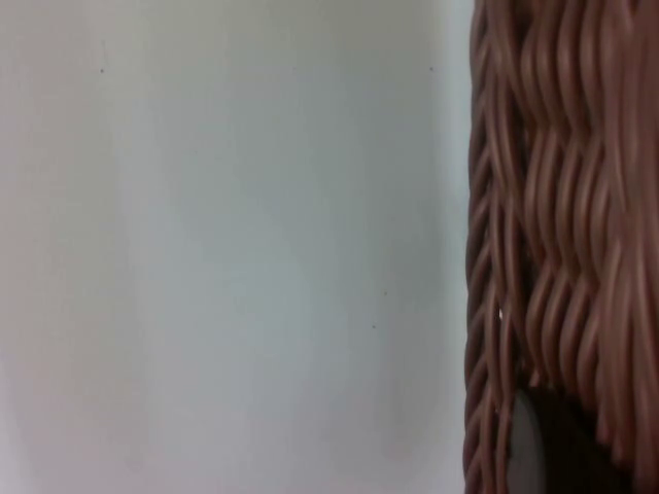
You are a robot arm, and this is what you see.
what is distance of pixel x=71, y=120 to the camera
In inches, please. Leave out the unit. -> 9.1
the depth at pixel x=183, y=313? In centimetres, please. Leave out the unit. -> 26.2
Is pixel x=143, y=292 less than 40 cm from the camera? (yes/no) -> Yes
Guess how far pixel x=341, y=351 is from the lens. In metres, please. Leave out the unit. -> 0.304
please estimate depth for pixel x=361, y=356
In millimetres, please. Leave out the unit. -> 311
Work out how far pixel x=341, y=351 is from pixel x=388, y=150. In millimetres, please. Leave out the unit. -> 99
